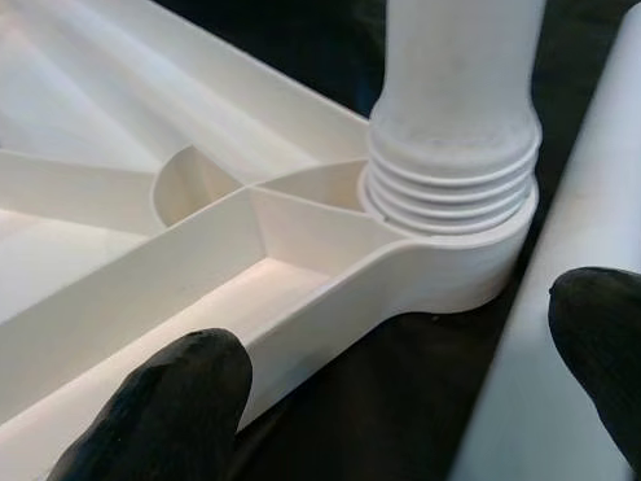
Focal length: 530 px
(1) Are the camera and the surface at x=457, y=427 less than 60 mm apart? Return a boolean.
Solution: False
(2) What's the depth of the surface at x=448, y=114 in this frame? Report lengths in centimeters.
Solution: ~13.0 cm.
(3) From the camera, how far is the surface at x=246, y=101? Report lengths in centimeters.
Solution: ~25.3 cm.
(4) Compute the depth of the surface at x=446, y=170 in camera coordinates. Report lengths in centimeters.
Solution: ~13.5 cm.
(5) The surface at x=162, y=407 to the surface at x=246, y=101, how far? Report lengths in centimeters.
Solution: ~20.1 cm.
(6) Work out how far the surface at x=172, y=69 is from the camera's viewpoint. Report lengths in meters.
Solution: ~0.292 m.
